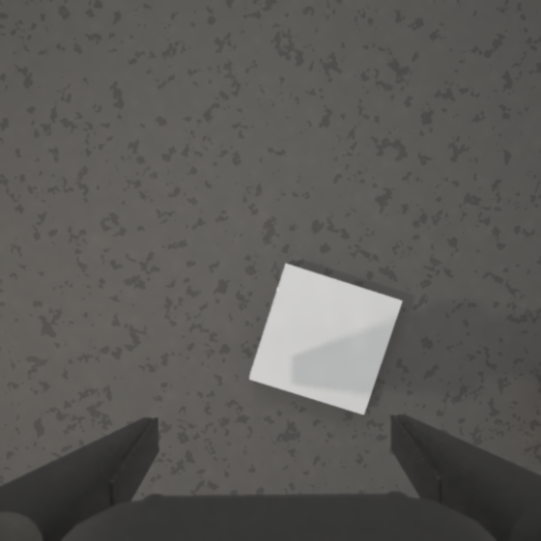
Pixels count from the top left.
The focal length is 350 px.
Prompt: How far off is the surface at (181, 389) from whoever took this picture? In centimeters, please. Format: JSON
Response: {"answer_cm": 16.2}

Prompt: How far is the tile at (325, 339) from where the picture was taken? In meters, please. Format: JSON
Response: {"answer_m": 0.154}

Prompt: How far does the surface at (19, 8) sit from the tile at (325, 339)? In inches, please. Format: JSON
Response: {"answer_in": 7.7}

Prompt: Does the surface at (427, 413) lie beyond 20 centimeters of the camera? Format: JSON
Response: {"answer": false}

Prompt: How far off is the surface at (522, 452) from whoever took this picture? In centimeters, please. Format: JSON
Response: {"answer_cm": 16.6}

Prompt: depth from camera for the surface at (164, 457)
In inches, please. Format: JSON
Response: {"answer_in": 6.4}

